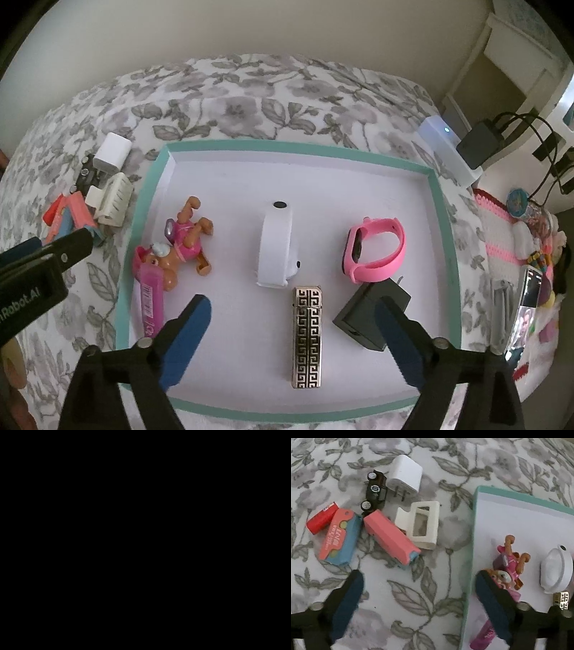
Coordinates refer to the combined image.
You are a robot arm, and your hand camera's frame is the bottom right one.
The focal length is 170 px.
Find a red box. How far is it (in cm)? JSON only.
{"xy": [322, 521], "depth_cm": 19.5}
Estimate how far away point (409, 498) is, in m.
0.226
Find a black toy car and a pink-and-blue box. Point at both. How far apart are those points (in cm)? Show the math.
Black toy car: pixel (375, 492), depth ≈ 19.9 cm
Pink-and-blue box: pixel (339, 541), depth ≈ 18.3 cm
Difference in the image plane ≈ 7.1 cm
Depth difference = 19.9 − 18.3 = 1.6 cm
Distance = √(difference in the image plane² + depth difference²) = √(7.1² + 1.6²) = 7.3 cm
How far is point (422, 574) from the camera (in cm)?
19.0
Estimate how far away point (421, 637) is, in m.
0.162
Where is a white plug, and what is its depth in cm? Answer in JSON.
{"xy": [406, 474], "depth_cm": 20.1}
